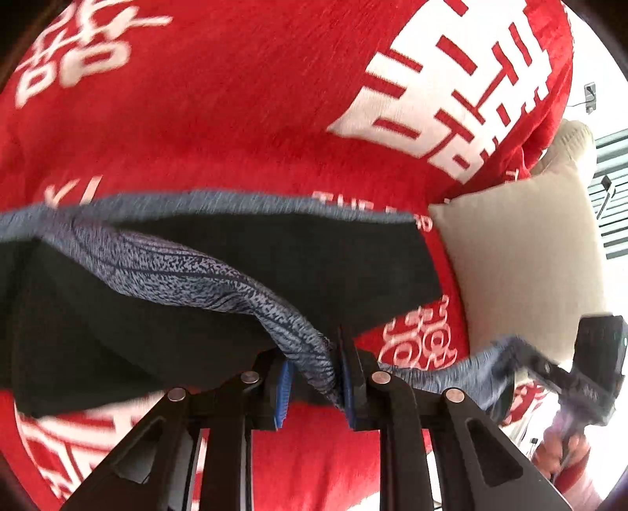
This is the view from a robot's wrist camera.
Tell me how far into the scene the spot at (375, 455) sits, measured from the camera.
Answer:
Approx. 0.215m.
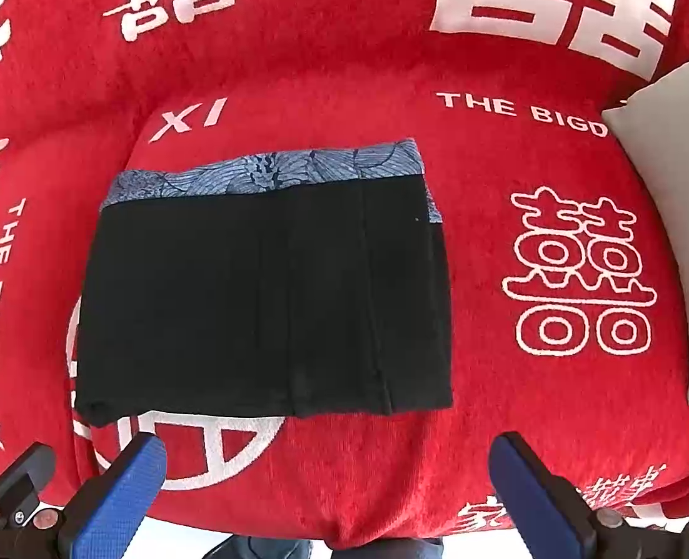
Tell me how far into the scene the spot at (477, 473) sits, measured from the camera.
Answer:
Approx. 0.276m.
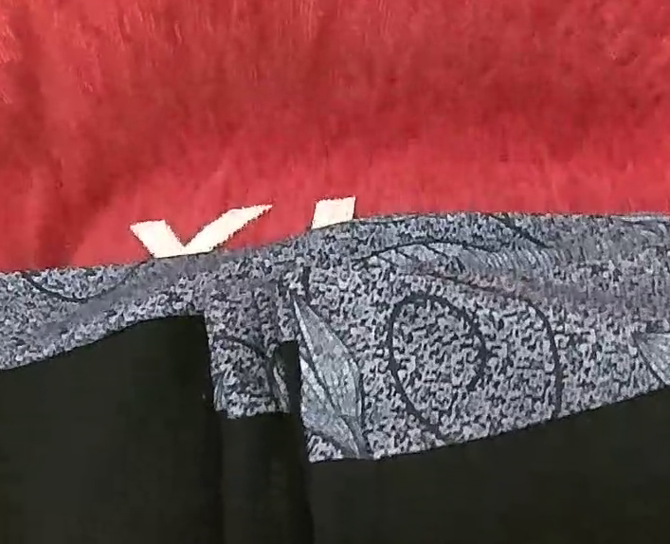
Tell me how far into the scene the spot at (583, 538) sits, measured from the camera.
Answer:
Approx. 0.123m.
